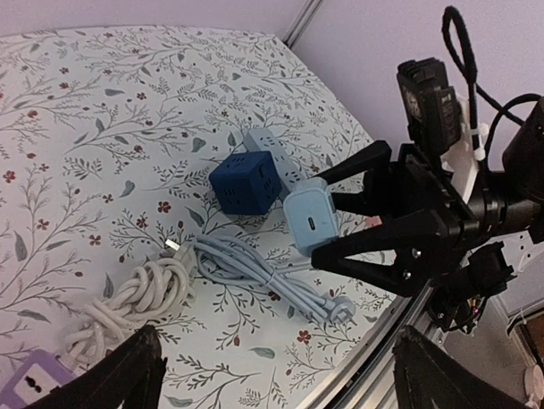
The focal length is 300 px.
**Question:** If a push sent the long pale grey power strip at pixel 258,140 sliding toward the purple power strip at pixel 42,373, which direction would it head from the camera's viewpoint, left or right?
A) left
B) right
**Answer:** A

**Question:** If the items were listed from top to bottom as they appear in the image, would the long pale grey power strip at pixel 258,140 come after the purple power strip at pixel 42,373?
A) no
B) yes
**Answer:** A

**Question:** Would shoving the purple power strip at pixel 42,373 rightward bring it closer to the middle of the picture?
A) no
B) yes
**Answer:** B

